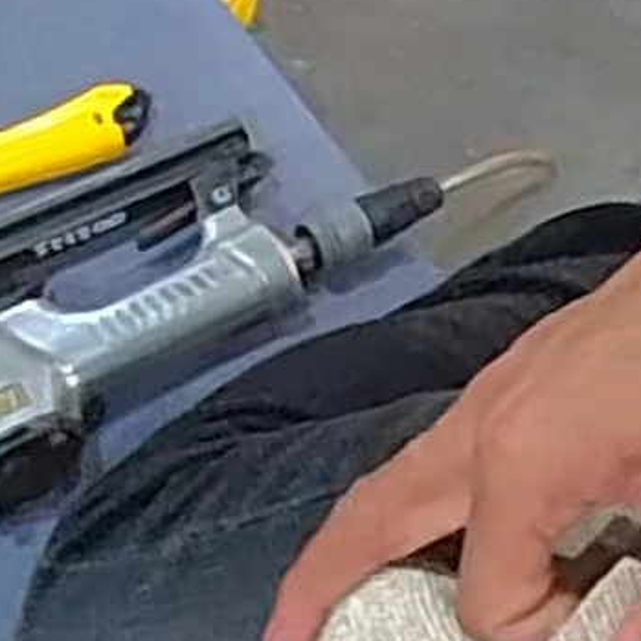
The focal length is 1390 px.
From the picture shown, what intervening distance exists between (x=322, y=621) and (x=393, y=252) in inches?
12.47

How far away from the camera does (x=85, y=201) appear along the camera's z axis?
0.64 m

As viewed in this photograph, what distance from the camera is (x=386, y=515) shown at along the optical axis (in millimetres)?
349

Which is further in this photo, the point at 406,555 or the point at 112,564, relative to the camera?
the point at 112,564

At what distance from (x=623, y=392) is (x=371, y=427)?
0.562 ft

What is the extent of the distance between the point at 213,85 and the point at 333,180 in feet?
0.28

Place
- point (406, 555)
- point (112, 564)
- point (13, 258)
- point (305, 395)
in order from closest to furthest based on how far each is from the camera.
point (406, 555)
point (112, 564)
point (305, 395)
point (13, 258)

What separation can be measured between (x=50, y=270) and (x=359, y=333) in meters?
0.17

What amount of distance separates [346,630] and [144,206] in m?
0.33

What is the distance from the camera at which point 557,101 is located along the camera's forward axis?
1.76 meters

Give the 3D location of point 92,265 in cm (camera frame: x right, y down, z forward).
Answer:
(-10.5, -2.5, 63.7)

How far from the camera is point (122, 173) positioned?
0.65m

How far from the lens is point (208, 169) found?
2.160 feet

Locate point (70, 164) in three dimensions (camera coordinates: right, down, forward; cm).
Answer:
(-12.1, -7.5, 66.8)

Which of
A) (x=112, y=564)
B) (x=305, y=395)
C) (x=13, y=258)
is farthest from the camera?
(x=13, y=258)

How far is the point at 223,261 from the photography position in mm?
614

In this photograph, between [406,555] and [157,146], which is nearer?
[406,555]

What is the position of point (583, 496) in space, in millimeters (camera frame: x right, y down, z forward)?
(58, 39, 313)

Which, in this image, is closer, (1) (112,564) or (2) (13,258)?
(1) (112,564)

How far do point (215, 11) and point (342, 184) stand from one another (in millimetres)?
150

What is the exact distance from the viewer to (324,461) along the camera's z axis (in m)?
0.46

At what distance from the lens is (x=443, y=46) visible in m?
1.79

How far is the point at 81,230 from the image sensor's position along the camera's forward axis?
2.089 ft
